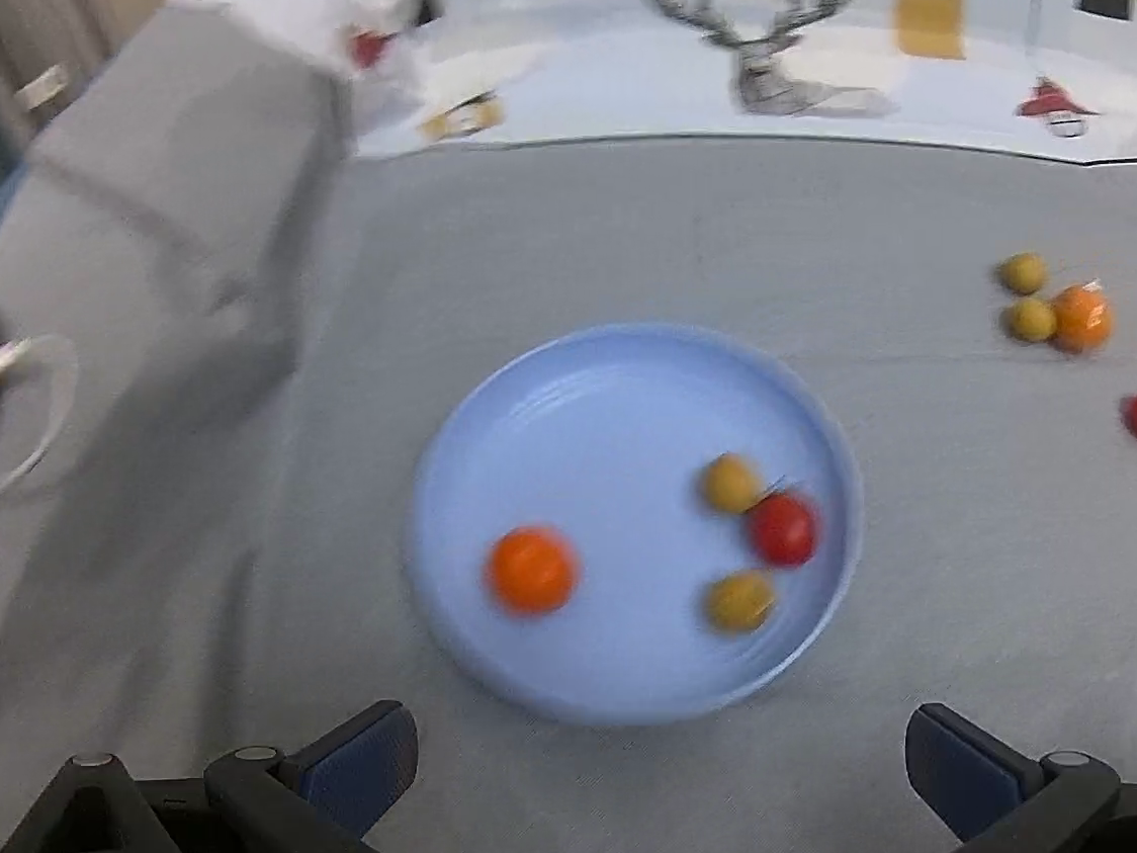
| the red tomato grasp width | 0.032 meters |
| the blue plate breadth | 0.197 meters |
| distance camera to the red tomato | 0.320 meters |
